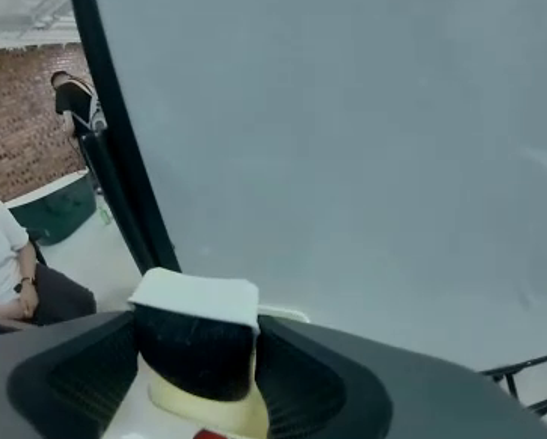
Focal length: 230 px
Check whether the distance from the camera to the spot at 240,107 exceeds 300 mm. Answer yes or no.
no
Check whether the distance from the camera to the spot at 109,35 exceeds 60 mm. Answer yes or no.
yes
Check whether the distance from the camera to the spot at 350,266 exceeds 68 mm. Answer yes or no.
yes
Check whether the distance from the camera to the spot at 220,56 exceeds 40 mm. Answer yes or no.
yes
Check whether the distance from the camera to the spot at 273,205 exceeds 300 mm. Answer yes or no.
no
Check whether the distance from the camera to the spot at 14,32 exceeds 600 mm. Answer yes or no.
yes
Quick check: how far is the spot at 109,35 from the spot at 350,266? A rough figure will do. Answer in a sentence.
In the real scene, the spot at 109,35 and the spot at 350,266 are separated by 199 mm, point to point.
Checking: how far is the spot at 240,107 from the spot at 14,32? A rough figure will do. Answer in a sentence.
Measured point to point, the spot at 240,107 and the spot at 14,32 are 4405 mm apart.
